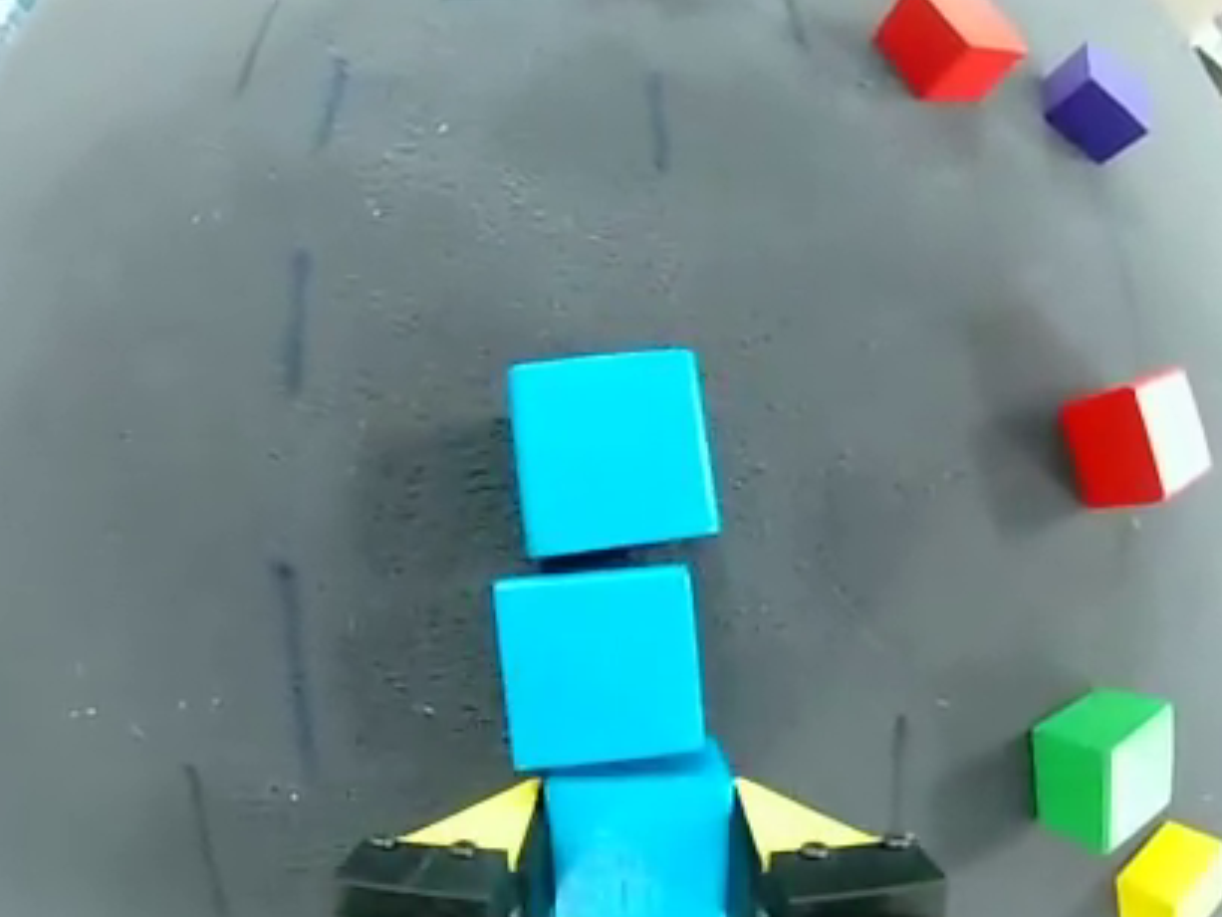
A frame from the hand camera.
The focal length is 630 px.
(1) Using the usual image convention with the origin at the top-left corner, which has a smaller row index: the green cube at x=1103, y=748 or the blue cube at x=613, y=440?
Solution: the blue cube
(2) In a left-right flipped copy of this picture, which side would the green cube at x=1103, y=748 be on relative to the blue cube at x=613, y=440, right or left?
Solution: left
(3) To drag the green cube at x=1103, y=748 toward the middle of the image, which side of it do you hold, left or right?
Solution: left
